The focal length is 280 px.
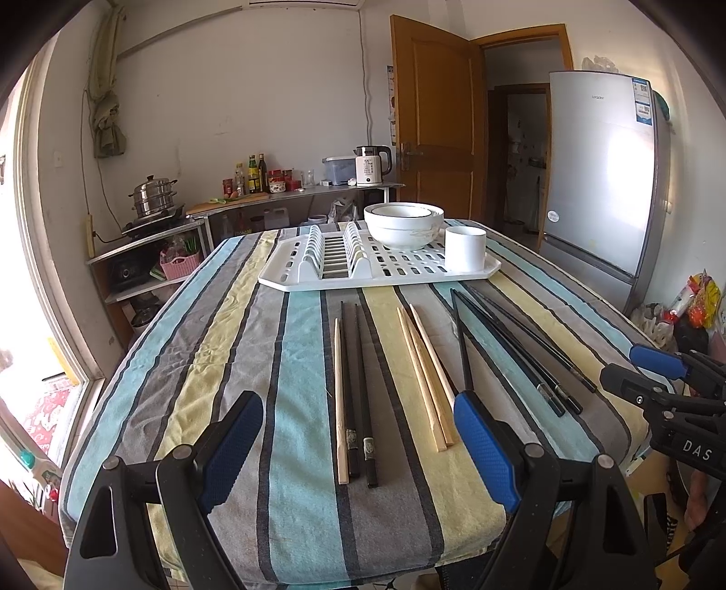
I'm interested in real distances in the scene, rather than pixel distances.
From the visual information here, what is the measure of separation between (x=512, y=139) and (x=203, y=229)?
3.735 meters

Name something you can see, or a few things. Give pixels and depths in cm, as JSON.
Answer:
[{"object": "white drying rack", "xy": [377, 272], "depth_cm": 42.4}, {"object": "lone wooden stick", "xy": [338, 400], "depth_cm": 22.1}, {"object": "pale wooden chopsticks", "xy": [427, 377], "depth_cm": 23.8}, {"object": "striped tabletop", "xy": [236, 345], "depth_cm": 28.9}]

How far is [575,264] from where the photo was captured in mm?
869

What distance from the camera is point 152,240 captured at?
1.069 m

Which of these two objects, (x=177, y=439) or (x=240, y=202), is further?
(x=240, y=202)

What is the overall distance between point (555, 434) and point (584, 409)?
0.167 ft

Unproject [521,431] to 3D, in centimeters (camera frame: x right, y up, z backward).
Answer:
(12.7, -9.0, -18.0)

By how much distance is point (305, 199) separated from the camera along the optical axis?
1.729 m

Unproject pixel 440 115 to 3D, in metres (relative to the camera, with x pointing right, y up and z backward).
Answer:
(0.530, 1.326, -1.422)

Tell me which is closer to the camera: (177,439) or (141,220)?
(177,439)

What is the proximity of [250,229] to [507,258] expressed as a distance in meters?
1.517

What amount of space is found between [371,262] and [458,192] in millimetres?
1682

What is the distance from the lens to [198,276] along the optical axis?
1.576 feet

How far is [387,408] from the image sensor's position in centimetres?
21.5

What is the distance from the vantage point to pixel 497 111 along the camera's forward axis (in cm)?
237.2

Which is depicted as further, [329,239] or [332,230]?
[332,230]

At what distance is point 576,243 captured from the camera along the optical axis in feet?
2.755

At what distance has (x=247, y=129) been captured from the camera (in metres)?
1.358
